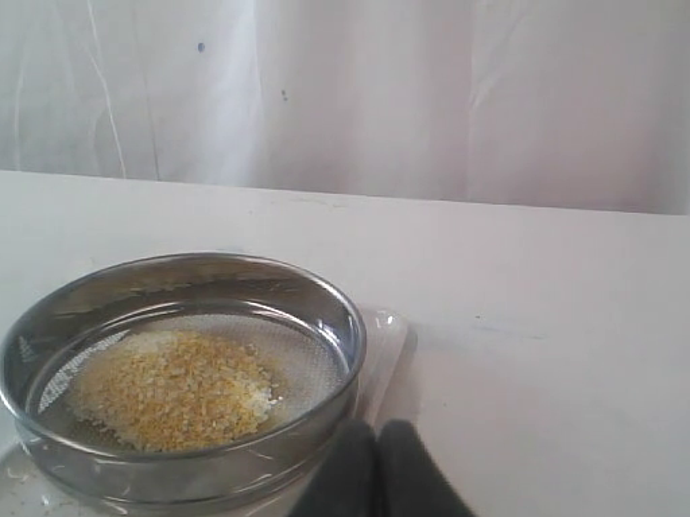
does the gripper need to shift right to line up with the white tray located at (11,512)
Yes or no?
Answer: no
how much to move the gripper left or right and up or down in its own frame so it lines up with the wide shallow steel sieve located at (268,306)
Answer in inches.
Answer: 2.6 in to the left; 3.8 in down
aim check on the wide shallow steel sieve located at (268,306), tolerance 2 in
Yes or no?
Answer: no
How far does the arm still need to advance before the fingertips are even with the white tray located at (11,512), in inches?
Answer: 7.1 in
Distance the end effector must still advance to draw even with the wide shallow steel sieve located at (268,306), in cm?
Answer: 33.6 cm
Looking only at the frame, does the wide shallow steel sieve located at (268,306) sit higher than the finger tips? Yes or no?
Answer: yes
